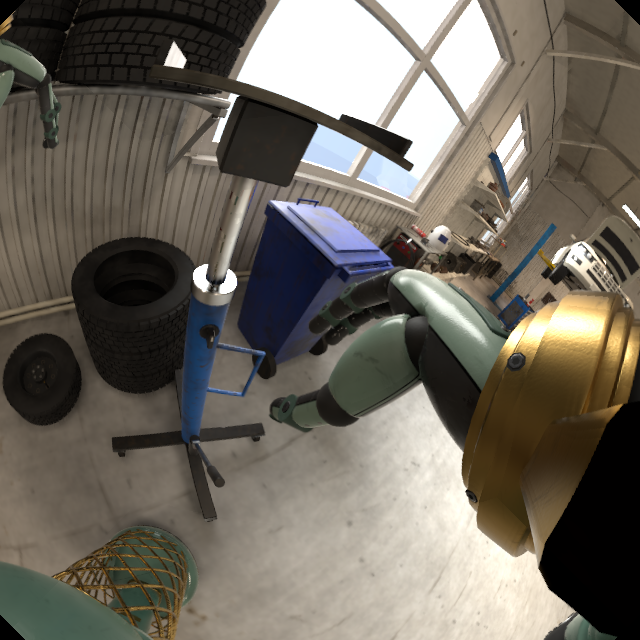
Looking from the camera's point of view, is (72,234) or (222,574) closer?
(222,574)

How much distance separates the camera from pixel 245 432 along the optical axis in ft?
3.835

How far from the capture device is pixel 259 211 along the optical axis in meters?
1.708

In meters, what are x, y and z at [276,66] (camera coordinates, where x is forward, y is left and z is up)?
(6.562, 1.658, 9.660)

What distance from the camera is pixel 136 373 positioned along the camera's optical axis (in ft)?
3.296

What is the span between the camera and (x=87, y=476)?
716mm

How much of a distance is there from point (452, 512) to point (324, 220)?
218.5 cm

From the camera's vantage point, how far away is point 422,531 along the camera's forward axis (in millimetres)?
1241

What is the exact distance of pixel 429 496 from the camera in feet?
4.803

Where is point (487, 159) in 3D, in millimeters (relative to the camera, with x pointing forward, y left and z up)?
(2910, -2565, 2458)

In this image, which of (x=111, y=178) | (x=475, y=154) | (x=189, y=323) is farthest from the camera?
(x=475, y=154)

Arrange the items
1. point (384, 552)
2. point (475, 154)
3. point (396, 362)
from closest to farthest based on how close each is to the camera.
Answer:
point (396, 362), point (384, 552), point (475, 154)

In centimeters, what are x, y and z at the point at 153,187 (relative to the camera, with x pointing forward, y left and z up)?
(110.3, 90.9, 72.3)

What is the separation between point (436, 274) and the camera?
13.908ft

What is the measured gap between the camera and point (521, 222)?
7960 mm

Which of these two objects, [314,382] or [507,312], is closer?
[314,382]

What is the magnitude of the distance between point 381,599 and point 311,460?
99.8 centimetres

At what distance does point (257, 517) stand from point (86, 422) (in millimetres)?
990

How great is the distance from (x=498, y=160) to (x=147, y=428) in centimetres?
507.0

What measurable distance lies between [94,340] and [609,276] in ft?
21.428

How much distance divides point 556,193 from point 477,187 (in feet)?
26.032

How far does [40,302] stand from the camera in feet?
3.071
